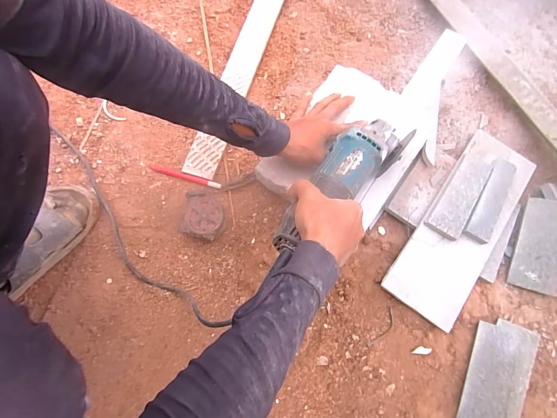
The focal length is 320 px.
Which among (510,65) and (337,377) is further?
(510,65)

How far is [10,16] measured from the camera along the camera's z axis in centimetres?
20.6

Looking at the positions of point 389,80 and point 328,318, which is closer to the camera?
point 328,318

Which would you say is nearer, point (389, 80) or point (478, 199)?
point (478, 199)

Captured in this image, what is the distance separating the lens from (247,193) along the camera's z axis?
563 mm

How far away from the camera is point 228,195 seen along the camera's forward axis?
1.853 ft

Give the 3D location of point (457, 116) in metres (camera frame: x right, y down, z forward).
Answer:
(0.340, -0.176, 0.613)

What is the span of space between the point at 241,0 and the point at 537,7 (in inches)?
25.96

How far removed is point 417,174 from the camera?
0.558 metres

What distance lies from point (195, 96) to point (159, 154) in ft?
0.897

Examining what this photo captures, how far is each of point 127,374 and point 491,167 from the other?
2.181 feet

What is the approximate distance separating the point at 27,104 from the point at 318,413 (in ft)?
1.651

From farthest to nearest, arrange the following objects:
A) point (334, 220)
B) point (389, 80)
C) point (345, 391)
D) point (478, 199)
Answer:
point (389, 80) → point (478, 199) → point (345, 391) → point (334, 220)

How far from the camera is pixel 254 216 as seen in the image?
54.9cm

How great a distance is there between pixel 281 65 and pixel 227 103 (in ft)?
1.104

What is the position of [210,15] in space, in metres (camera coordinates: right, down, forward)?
(-0.154, -0.435, 0.726)

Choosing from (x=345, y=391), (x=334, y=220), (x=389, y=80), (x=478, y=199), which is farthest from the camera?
(x=389, y=80)

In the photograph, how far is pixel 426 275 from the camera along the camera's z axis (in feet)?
1.661

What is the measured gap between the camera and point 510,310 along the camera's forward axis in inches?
20.55

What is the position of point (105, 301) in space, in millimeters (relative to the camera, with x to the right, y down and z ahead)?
(-271, 146, 506)

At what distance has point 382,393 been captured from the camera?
0.476 meters

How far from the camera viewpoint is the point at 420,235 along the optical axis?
521 mm

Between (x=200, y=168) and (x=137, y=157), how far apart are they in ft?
0.388
